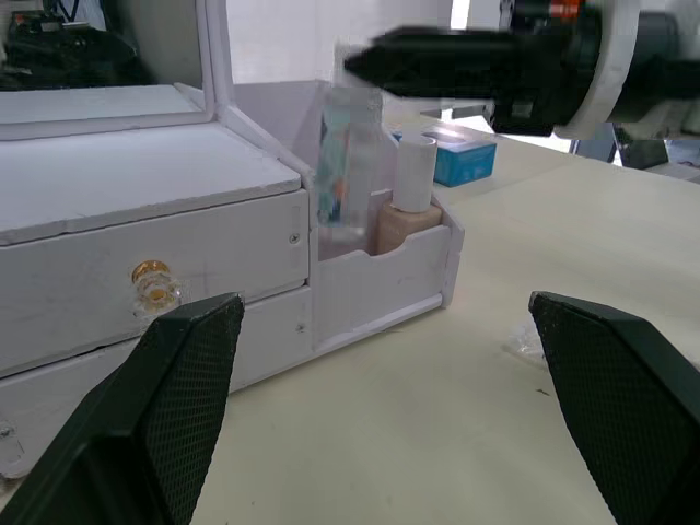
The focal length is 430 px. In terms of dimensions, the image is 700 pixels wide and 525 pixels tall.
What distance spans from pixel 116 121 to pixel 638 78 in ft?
0.88

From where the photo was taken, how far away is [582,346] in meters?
0.08

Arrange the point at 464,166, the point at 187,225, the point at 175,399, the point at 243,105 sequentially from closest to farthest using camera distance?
the point at 175,399 < the point at 187,225 < the point at 243,105 < the point at 464,166

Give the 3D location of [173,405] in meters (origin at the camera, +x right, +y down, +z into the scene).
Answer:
(-0.026, 0.022, 0.065)

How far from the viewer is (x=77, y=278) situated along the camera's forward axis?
6.35 inches

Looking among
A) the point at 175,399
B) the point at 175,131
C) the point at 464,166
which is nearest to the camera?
the point at 175,399

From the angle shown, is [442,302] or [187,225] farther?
[442,302]

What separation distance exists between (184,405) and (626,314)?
8.0 centimetres

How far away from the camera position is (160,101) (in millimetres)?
271

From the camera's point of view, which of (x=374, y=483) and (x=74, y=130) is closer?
(x=374, y=483)

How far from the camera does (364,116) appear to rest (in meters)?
0.21

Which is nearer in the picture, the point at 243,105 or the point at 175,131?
the point at 175,131

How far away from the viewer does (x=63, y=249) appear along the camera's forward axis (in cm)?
15.5

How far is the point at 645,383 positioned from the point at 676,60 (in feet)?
0.55

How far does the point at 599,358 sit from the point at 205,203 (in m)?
0.15

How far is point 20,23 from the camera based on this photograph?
226 mm

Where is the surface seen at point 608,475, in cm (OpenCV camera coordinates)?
(4.5, 3.7, 7.2)

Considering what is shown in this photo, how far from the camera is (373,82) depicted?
0.19m

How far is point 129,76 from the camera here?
262mm

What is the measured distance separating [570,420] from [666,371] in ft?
0.08

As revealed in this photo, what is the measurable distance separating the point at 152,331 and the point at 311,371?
0.626ft

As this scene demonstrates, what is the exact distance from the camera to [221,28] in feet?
0.84

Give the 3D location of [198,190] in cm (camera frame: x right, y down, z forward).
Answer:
(-6.3, -2.9, 18.3)
